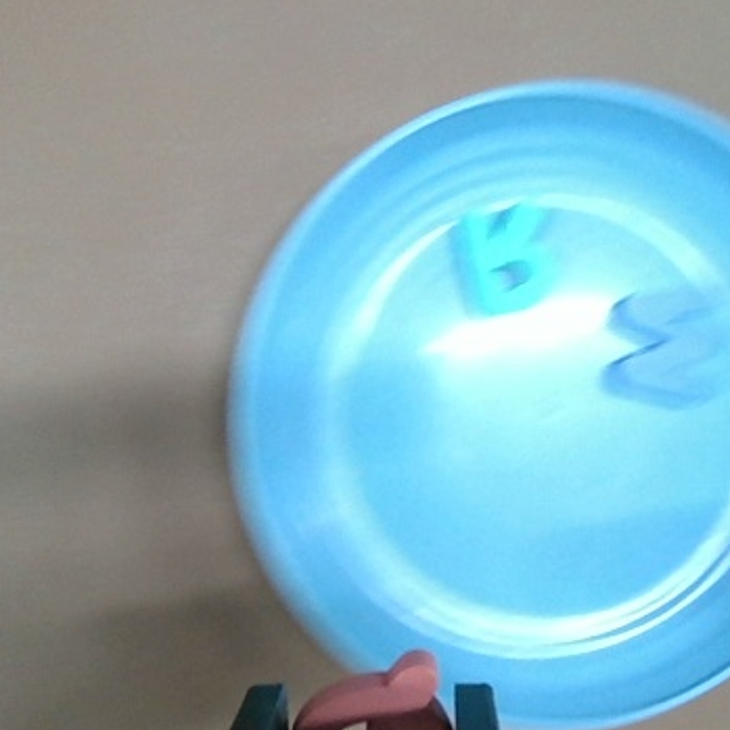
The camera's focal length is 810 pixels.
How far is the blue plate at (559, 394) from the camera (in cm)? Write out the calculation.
Real span ≈ 19.1 cm
Edges: (447, 688), (674, 101)
Span in the image = sqrt((674 - 447)^2 + (688 - 101)^2) = 629 px
Depth = focal length * real span / span in the image = 810 * 19.1 / 629 = 24.6 cm
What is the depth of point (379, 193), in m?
0.24
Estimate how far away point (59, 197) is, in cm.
24.7
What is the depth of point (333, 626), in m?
0.25
